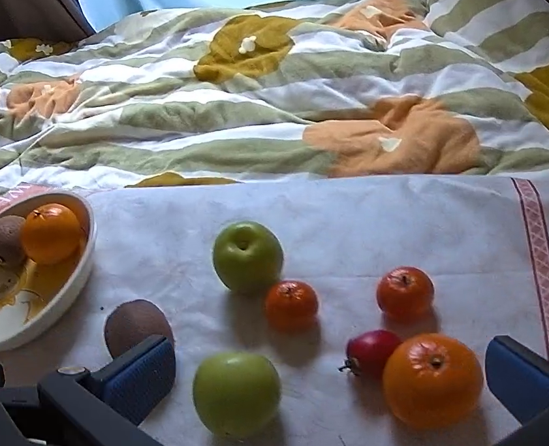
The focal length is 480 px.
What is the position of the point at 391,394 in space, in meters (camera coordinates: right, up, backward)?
(0.066, -0.100, -0.264)

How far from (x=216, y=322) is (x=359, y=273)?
0.116 metres

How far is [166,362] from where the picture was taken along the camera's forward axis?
124mm

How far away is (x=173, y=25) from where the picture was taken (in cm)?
125.0

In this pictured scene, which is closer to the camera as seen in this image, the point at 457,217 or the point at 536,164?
the point at 457,217

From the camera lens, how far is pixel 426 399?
0.815 feet

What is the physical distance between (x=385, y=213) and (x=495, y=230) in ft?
0.310

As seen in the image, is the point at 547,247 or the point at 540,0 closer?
the point at 547,247

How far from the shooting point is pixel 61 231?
427 mm

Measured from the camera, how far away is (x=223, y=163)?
82.1cm

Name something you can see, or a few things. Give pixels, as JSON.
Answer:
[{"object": "loose kiwi", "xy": [137, 324]}]

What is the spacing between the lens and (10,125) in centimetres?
113.7

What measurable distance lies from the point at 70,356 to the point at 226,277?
6.03 inches

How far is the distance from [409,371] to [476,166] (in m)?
0.513

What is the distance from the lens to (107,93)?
3.681ft

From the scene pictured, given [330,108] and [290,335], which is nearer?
[290,335]

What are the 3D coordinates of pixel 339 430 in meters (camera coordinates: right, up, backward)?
(0.038, -0.129, -0.282)

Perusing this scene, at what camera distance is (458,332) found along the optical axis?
1.015 ft
